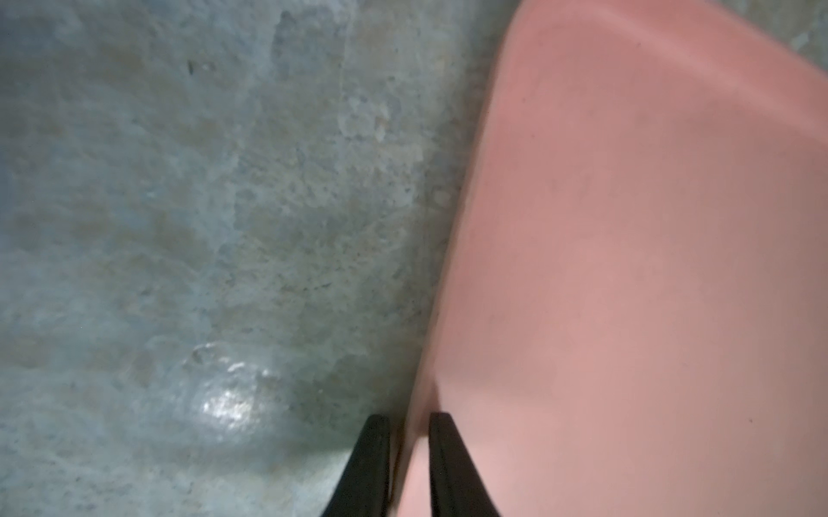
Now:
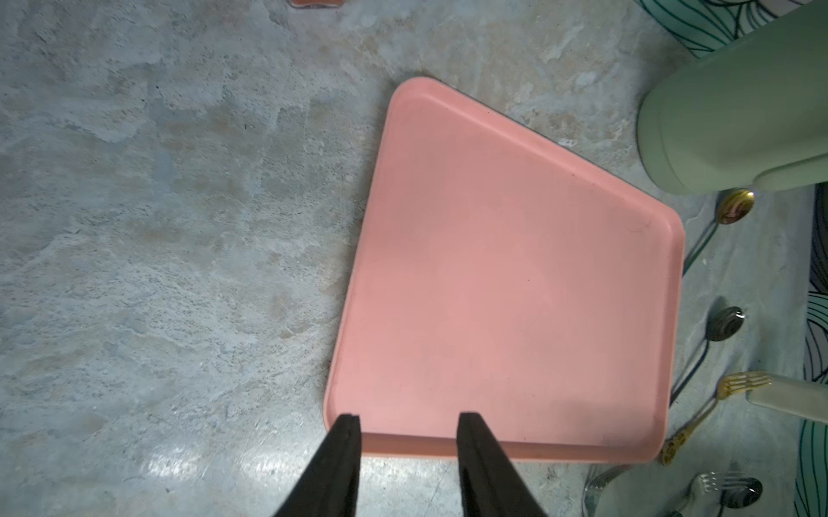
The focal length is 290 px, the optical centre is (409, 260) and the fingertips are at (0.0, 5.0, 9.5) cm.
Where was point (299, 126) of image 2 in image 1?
[328, 63]
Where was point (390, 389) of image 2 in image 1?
out of view
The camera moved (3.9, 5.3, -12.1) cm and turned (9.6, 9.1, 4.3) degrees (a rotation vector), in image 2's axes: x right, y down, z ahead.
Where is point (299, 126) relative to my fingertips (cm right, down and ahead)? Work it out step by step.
Same point in image 1: (328, 63)
Lens distortion: small
With the camera's turn undone = (328, 63) rotated by (-9.6, -9.1, -4.3) degrees = (273, 126)
Disparity in x = 273 − 299 = -26 px
Pixels from centre = 273 − 409 = -136 px
Depth = (focal length × move right − pixels from centre × move ahead) / disparity = (290 × 3.9 − (-136) × (-12.1)) / (-26) = (1131 − 1645.6) / (-26) = -514.6 / (-26) = 19.8 cm
Right of the camera ≈ -7.5 cm
Down from the camera ≈ -8.6 cm
From the fingertips = (right, down, depth) − fingertips = (-7.5, -8.6, 19.8) − (0.0, 5.0, 9.5) = (-7.5, -13.6, 10.3) cm
If I closed now, would that point be between the fingertips? no
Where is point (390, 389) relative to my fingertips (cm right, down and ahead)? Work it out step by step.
Same point in image 1: out of view, so can't triangulate
Depth by eye ≈ 21.6 cm
Right of the camera ≈ -1.4 cm
Down from the camera ≈ 9.0 cm
From the fingertips = (right, down, depth) − fingertips = (-1.4, 9.0, 21.6) − (0.0, 5.0, 9.5) = (-1.4, 4.0, 12.1) cm
If I closed now, would that point be between the fingertips? no
